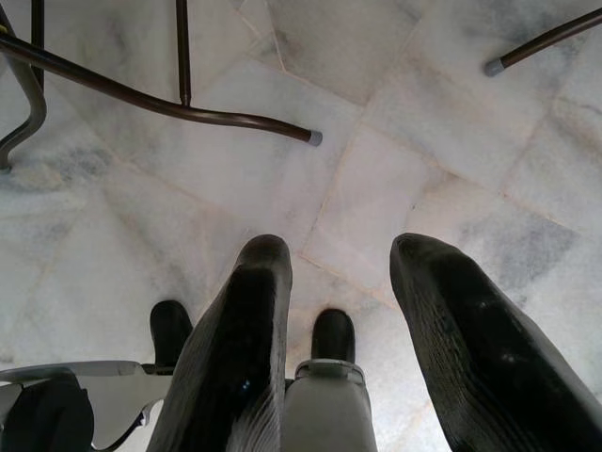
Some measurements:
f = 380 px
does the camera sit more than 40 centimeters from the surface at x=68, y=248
Yes.
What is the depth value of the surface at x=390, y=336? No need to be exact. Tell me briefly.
I'd say 64 centimeters.
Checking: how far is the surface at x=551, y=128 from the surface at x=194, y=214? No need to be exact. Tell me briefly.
I'd say 66 centimeters.
